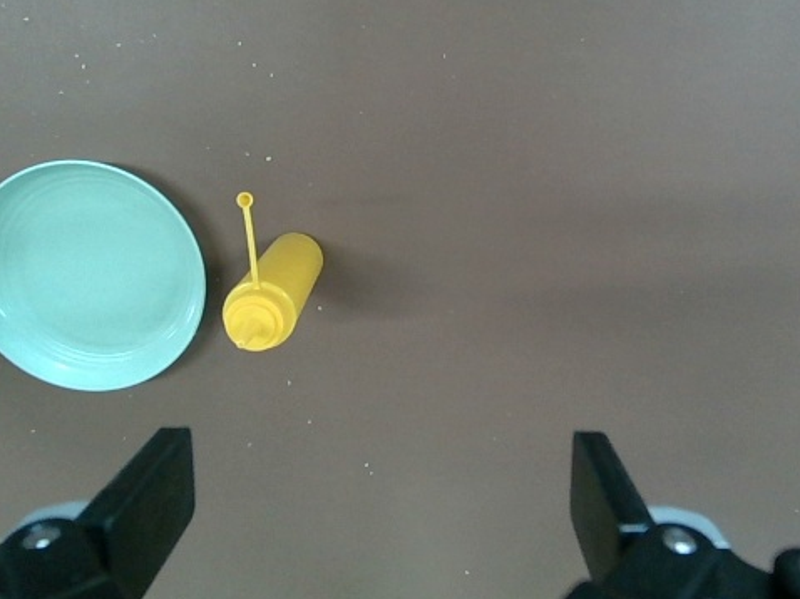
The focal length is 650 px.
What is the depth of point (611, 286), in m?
0.57
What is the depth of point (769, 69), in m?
0.54
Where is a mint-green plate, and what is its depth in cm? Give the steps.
Location: (82, 266)
Edges: (3, 355), (162, 196)
Size in the image = √((162 − 3)² + (355 − 196)²) = 225 px
Real size ≈ 19.3 cm
Depth = focal length × real size ÷ size in the image = 650 × 19.3 ÷ 225 = 55.8 cm
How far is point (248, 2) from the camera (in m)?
0.52
